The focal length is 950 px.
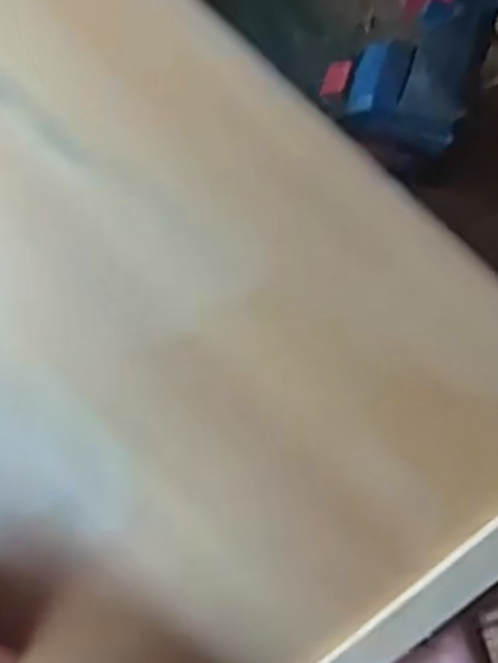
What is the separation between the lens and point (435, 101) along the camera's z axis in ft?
2.360

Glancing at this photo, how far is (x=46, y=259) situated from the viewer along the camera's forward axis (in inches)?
15.52

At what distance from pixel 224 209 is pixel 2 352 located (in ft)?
0.383

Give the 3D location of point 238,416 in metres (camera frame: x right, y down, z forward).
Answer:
(-0.004, 0.035, 0.388)

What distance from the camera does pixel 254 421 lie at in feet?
1.271

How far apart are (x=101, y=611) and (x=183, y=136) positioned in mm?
213

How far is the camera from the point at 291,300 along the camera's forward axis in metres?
0.373

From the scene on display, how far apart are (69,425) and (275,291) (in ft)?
0.359

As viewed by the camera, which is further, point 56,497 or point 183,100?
point 56,497

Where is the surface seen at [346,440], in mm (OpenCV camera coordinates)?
(38, 43, 381)

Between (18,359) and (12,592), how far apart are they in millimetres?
111

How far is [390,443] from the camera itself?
0.379 m

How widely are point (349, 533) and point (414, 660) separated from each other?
0.066 m

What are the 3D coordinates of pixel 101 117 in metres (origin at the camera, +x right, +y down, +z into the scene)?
(-0.058, -0.083, 0.375)

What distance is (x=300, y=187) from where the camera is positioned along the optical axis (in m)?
0.364

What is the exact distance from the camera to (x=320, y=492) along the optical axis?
0.389m

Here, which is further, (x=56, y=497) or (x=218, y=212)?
(x=56, y=497)

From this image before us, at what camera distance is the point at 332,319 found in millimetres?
370

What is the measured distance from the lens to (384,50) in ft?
2.441

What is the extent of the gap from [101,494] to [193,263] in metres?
0.110

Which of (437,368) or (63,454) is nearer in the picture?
(437,368)
